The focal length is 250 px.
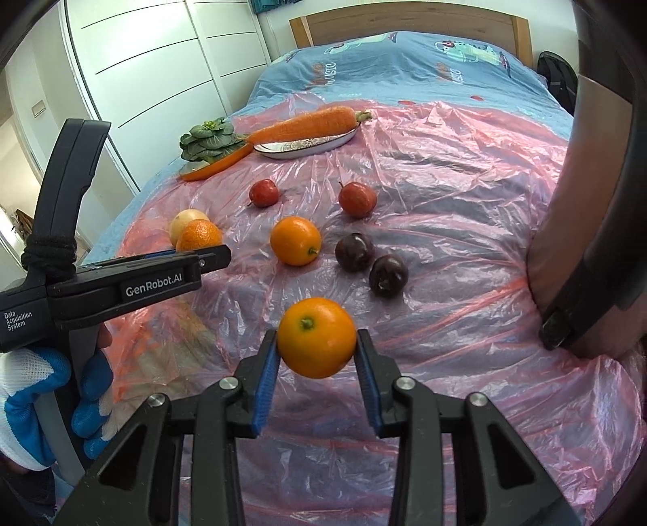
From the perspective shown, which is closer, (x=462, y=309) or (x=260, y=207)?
(x=462, y=309)

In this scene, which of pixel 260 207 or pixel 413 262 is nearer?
pixel 413 262

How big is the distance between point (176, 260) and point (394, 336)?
129 millimetres

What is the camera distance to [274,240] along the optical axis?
0.652 feet

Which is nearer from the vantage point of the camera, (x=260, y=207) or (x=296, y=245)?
(x=296, y=245)

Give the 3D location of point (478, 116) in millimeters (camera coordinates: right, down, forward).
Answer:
(303, -289, 321)

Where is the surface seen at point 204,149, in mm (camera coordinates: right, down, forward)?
(-210, -230, 393)

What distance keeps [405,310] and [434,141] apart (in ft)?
0.831

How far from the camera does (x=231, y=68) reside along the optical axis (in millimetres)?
1063

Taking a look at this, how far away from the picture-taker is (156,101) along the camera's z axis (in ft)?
2.427

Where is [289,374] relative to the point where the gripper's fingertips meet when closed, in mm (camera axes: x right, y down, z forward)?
(-17, 26, 13)

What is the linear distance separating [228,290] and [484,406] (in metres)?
0.192

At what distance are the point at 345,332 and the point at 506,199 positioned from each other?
20.1cm

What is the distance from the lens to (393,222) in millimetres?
199

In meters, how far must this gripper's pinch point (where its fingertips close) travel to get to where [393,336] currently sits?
0.048

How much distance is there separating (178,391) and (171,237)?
7.06 inches

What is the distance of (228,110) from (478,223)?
1.458m

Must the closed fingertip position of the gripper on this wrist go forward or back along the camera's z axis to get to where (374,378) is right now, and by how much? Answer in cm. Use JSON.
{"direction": "back", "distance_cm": 4.7}

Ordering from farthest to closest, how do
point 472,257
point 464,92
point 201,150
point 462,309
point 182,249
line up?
point 464,92 → point 201,150 → point 182,249 → point 472,257 → point 462,309

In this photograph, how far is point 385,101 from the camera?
0.460 meters

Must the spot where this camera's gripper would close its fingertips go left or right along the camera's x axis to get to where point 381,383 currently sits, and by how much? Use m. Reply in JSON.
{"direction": "right", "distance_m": 0.022}

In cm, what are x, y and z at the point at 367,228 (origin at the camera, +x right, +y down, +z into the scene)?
(4.3, -3.6, 20.3)

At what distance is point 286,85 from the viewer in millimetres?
881

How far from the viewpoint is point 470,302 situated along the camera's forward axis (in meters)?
0.139

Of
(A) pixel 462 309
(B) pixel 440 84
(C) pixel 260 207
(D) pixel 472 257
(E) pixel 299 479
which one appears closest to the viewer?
(E) pixel 299 479

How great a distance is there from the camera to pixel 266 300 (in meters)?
0.183

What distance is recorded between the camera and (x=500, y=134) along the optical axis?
0.268 meters
